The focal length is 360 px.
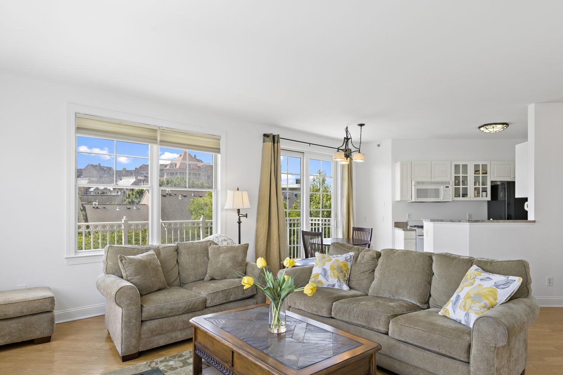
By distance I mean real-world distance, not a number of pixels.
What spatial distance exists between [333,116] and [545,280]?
3.64 meters

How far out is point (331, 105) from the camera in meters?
4.81

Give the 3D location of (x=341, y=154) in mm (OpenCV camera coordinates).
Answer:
(884, -457, 5122)

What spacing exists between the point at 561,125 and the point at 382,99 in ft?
7.79

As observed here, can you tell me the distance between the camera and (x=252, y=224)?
225 inches

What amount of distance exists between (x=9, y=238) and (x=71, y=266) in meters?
0.64

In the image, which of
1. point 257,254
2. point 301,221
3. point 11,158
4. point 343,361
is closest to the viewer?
point 343,361

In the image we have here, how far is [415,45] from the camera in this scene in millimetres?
2995

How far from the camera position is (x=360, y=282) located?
136 inches

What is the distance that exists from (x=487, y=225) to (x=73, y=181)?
5.08 m

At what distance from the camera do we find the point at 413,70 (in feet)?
11.6

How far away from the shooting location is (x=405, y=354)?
241 cm

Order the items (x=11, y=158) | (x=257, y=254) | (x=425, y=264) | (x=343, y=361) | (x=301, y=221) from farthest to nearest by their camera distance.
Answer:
(x=301, y=221) > (x=257, y=254) > (x=11, y=158) > (x=425, y=264) > (x=343, y=361)

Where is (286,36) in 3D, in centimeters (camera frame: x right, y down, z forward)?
(5, -118, 291)

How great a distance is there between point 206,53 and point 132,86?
4.54 feet

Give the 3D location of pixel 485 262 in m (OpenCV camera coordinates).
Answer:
(1.63, 0.60, 2.71)

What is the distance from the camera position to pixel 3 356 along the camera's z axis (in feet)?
10.2

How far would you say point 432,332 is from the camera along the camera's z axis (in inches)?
88.9

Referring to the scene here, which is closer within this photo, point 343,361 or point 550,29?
point 343,361

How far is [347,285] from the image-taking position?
11.5 ft

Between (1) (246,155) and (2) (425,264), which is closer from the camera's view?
(2) (425,264)

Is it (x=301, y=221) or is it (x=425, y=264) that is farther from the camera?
(x=301, y=221)

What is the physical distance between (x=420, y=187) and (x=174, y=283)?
15.8 ft
